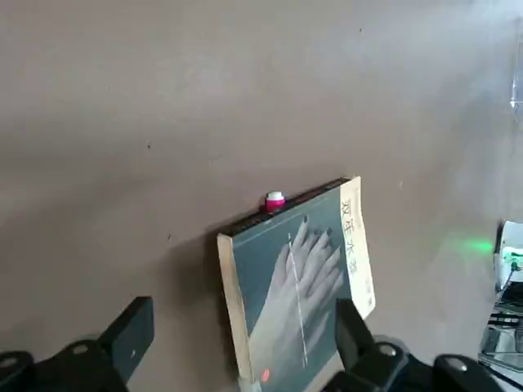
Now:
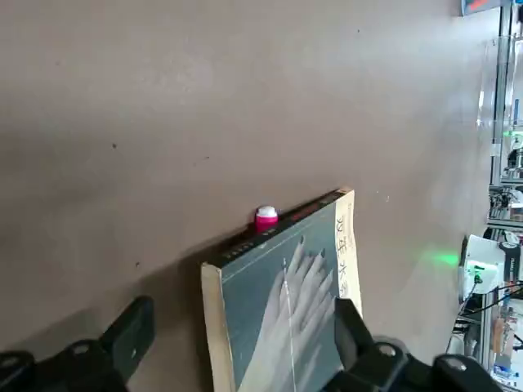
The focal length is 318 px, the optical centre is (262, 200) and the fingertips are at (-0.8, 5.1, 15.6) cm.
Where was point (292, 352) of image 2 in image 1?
[300, 313]
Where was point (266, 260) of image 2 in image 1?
[272, 234]
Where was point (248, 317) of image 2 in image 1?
[258, 279]
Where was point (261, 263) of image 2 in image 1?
[268, 235]
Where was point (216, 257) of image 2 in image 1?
[228, 229]
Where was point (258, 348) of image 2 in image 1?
[267, 305]
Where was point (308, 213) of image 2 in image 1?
[312, 196]
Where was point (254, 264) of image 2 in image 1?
[261, 235]
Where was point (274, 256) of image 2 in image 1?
[279, 230]
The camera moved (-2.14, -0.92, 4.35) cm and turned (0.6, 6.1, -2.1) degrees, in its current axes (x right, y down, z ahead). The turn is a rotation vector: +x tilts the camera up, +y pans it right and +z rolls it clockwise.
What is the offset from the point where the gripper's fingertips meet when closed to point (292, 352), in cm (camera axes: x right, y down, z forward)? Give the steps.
Same point in image 1: (300, 313)
Lens distortion: small
Without the rotation = (300, 313) rotated by (-0.6, -6.1, 2.1) degrees = (262, 317)
Shift in y = 317 − 352 = -35 px
Pixels from centre = 317 − 200 = 117 px
Depth = (focal length × move down − pixels from centre × move ahead) / shift = (318 × (-0.92) − 117 × 4.35) / (-35) = (-292.56 − 508.95) / (-35) = -801.51 / (-35) = 22.9 cm
Right of the camera = (x − centre x) × depth / focal length = (292 − 262) × 22.9 / 318 = 2.2 cm
Down from the camera = (y − centre y) × depth / focal length = (352 − 200) × 22.9 / 318 = 10.9 cm
From the fingertips = (right, down, depth) − fingertips = (2.2, 10.9, 22.9) − (-0.8, 5.1, 15.6) = (3.0, 5.8, 7.3) cm
If I closed now, would that point be between the fingertips? no
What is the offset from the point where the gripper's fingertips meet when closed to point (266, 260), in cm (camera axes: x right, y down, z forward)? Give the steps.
Same point in image 1: (272, 234)
Lens distortion: small
Without the rotation = (272, 234) rotated by (-0.6, -6.1, 2.1) degrees = (237, 237)
Shift in x = 237 − 266 = -29 px
Pixels from centre = 237 − 262 = -25 px
Depth = (focal length × move right − pixels from centre × move ahead) / shift = (318 × (-2.14) − (-25) × 4.35) / (-29) = (-680.52 − (-108.75)) / (-29) = -571.77 / (-29) = 19.7 cm
Right of the camera = (x − centre x) × depth / focal length = (266 − 262) × 19.7 / 318 = 0.2 cm
Down from the camera = (y − centre y) × depth / focal length = (260 − 200) × 19.7 / 318 = 3.7 cm
From the fingertips = (right, down, depth) − fingertips = (0.2, 3.7, 19.7) − (-0.8, 5.1, 15.6) = (1.0, -1.4, 4.1) cm
If I closed now, would that point be between the fingertips? no
